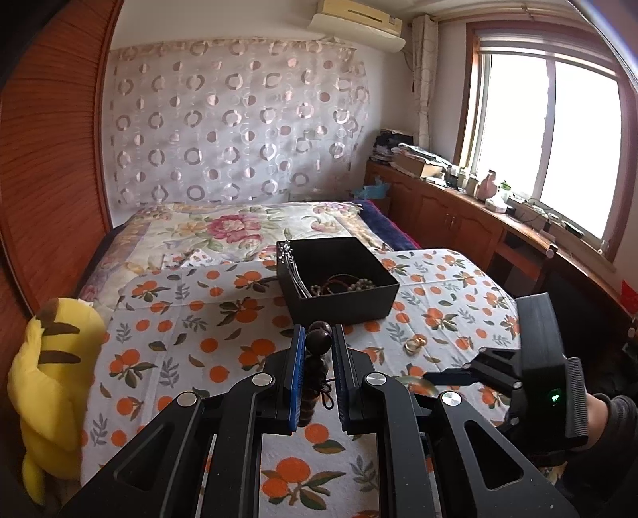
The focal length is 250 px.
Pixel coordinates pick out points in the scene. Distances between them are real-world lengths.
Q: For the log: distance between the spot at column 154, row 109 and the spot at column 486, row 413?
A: 236.0 centimeters
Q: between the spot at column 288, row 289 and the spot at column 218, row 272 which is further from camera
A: the spot at column 218, row 272
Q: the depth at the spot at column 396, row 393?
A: 6.7 centimeters
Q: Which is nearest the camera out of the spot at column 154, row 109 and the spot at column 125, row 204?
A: the spot at column 154, row 109
